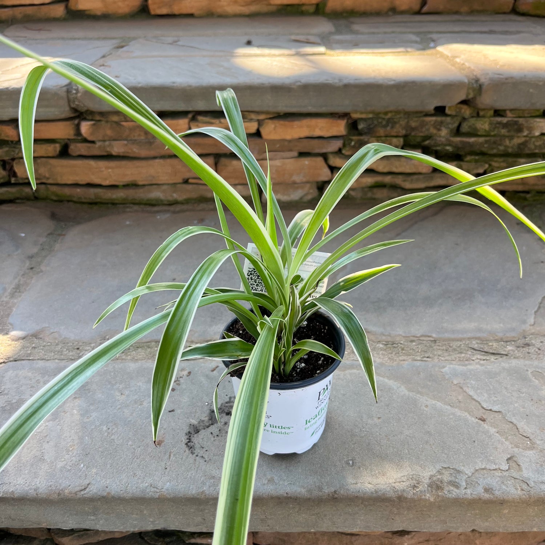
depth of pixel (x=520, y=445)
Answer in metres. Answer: 0.695
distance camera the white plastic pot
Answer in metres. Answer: 0.629
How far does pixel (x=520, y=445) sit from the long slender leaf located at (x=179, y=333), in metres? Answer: 0.370
